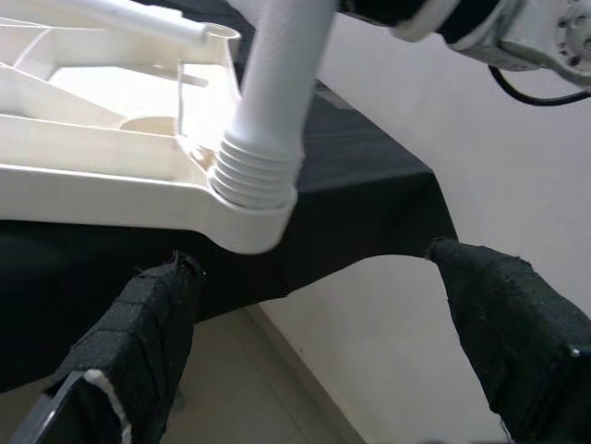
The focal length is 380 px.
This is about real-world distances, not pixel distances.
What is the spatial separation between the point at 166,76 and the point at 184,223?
0.751ft

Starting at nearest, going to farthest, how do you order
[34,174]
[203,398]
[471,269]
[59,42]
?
[471,269] < [34,174] < [59,42] < [203,398]

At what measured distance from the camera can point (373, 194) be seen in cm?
34.8

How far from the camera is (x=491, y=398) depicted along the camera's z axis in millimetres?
76

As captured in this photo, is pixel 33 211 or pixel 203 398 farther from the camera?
pixel 203 398

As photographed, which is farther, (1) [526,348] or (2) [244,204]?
(2) [244,204]

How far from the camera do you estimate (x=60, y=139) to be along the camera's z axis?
0.212 meters

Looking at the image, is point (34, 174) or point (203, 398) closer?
point (34, 174)

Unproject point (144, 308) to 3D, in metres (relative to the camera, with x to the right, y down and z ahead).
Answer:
(-0.030, 0.017, 0.072)

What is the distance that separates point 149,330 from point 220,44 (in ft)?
1.306

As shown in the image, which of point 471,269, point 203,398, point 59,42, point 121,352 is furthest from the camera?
point 203,398

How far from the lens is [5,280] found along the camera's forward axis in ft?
0.623

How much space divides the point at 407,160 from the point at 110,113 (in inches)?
11.12

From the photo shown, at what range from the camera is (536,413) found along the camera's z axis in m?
0.065

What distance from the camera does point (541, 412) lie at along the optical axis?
0.064 meters

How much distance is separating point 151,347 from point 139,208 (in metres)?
0.141

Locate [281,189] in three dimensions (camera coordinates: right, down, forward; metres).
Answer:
(-0.010, -0.018, 0.211)

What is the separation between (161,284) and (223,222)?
0.127 meters

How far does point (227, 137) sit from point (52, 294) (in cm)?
12.9

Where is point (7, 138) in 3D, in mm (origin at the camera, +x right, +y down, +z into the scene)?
(-161, -45, 207)

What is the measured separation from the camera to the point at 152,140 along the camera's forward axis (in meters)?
0.223

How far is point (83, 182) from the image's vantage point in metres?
0.185

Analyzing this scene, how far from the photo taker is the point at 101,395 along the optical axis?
60 millimetres
